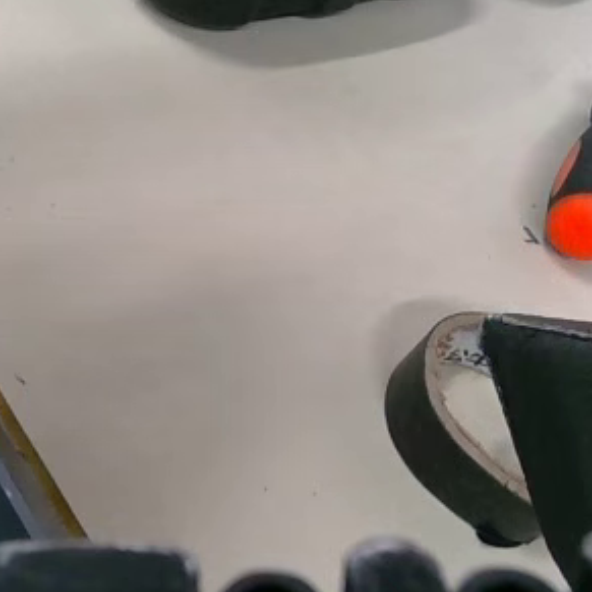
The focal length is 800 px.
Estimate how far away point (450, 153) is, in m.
0.255
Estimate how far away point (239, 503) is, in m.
0.170
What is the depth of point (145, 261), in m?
0.199
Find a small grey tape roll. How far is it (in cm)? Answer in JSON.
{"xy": [440, 450], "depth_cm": 17.9}
